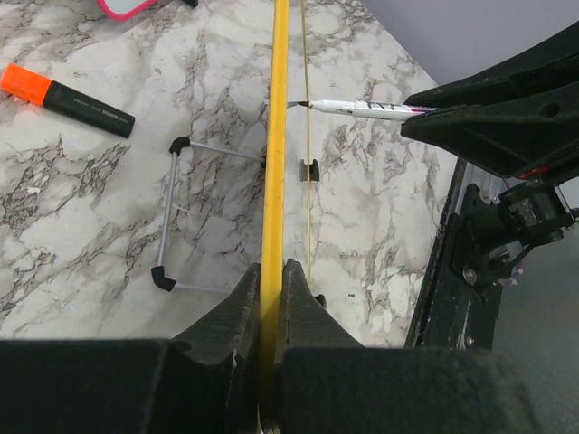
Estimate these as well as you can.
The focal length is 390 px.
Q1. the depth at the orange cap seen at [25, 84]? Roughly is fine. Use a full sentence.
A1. As far as I can tell, the orange cap seen at [25, 84] is 32 cm from the camera.

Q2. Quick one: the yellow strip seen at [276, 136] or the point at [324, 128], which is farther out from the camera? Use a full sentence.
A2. Between the point at [324, 128] and the yellow strip seen at [276, 136], the one lying at greater depth is the point at [324, 128].

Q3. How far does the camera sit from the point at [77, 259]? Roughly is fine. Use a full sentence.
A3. The camera sees the point at [77, 259] at a depth of 31 cm.

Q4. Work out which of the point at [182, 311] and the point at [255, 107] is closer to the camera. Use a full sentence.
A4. Depth-wise, of the point at [182, 311] and the point at [255, 107], the nearer is the point at [182, 311].

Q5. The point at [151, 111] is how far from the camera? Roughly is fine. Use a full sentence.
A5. The point at [151, 111] lies at roughly 40 cm from the camera.

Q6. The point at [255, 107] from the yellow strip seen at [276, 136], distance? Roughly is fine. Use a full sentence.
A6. The point at [255, 107] and the yellow strip seen at [276, 136] are 36 cm apart.

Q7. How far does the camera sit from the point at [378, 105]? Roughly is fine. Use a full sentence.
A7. The point at [378, 105] lies at roughly 25 cm from the camera.

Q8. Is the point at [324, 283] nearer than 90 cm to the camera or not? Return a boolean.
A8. true

